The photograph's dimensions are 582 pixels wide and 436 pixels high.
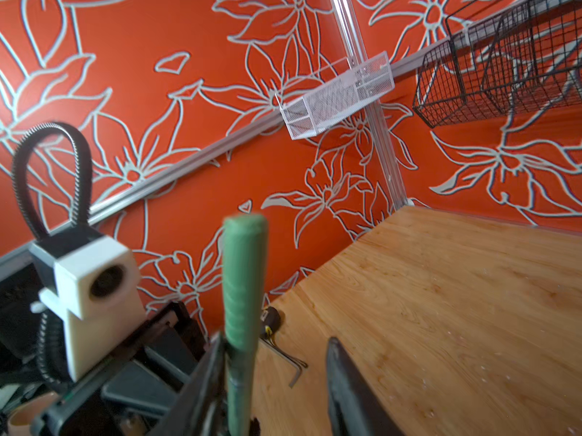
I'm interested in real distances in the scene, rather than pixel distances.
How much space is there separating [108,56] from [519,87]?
82.4 cm

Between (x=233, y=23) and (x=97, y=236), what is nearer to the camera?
(x=97, y=236)

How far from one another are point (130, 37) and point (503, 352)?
878 millimetres

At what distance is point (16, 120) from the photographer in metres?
0.46

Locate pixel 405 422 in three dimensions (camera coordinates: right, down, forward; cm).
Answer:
(15.7, 26.5, 35.8)

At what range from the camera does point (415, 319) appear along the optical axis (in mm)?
482

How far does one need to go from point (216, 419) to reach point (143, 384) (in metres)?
0.09

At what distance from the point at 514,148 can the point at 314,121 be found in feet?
1.38

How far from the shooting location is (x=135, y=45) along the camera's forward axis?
0.52m

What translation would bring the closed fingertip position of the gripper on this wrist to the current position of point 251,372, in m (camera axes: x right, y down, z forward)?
(-0.009, 0.009, 0.000)

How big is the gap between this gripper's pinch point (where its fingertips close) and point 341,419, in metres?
0.03

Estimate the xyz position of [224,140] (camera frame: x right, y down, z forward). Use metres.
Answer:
(-0.172, -0.185, 0.607)

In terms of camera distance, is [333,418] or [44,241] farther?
[44,241]

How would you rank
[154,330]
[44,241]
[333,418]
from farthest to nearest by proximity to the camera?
[154,330] → [44,241] → [333,418]

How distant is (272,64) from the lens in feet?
2.12

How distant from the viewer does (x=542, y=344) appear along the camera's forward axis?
37.2 cm

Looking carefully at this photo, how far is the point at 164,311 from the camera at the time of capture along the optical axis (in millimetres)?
196

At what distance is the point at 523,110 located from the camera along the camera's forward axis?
493 mm

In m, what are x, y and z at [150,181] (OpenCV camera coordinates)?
(-0.335, -0.083, 0.559)

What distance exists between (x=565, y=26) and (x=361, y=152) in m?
0.46

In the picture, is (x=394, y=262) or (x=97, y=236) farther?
(x=394, y=262)

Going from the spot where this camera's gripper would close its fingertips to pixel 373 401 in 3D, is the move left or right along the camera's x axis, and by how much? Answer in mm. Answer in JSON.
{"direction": "right", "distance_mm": 28}

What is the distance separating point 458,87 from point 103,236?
2.186 feet

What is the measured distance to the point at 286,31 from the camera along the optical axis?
2.120 feet

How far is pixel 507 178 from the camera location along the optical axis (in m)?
0.58

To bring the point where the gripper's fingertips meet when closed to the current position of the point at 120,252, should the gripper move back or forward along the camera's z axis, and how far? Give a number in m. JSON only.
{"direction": "forward", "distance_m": 0.035}

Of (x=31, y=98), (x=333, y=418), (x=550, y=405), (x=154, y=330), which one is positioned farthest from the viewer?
(x=31, y=98)
